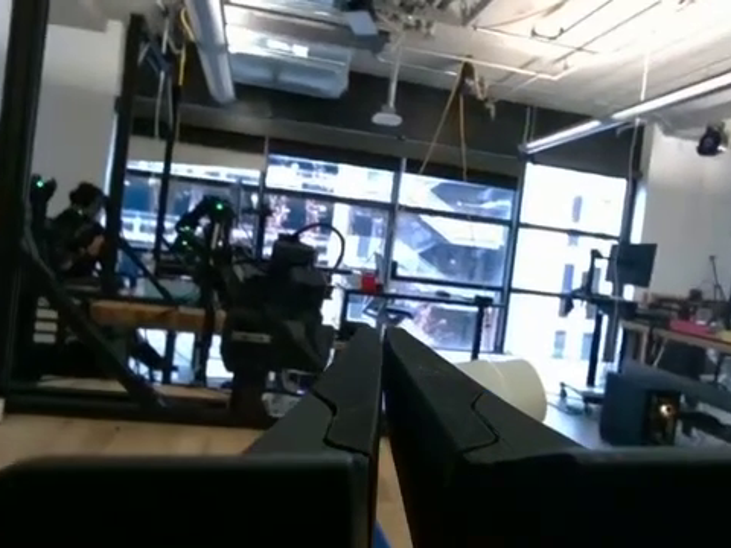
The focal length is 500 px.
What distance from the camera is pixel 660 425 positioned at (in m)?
3.04

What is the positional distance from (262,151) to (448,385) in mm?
4529

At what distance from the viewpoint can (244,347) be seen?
1.894ft

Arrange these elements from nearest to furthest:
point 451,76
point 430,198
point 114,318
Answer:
point 114,318 → point 451,76 → point 430,198

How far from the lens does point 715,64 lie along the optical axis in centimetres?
364.4

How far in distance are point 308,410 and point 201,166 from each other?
4555mm

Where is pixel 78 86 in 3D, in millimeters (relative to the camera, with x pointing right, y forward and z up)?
(-2054, 3429, 1345)

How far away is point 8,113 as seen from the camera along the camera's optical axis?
654 millimetres

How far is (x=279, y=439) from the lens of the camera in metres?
0.06

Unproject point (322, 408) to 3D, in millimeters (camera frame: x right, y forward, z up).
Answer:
(-6, 70, -19)

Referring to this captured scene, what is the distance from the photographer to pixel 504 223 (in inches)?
186.60

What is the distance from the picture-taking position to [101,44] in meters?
3.46

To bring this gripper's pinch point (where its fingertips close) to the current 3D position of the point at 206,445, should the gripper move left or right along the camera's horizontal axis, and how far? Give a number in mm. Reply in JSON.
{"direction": "left", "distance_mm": 221}

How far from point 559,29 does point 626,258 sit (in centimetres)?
167.7

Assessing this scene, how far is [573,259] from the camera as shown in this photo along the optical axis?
4.86 m

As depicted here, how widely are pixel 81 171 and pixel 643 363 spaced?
4220 millimetres

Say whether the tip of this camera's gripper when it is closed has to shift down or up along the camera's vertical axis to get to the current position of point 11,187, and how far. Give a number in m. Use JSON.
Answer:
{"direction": "up", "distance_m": 0.136}

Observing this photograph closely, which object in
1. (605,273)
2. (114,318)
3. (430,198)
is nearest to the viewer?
(114,318)

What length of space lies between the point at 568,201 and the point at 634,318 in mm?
1581

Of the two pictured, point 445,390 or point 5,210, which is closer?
point 445,390

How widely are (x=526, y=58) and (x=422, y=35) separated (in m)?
1.02

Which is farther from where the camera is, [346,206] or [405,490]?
[346,206]

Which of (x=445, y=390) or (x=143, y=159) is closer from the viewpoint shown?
(x=445, y=390)

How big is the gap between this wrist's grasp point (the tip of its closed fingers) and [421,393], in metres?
0.03

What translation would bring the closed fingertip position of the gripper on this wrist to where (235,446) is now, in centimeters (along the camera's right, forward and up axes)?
(-18.4, 56.2, -21.8)

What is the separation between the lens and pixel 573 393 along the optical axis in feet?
12.96

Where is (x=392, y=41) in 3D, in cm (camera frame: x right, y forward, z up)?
(17.5, 330.8, 155.1)
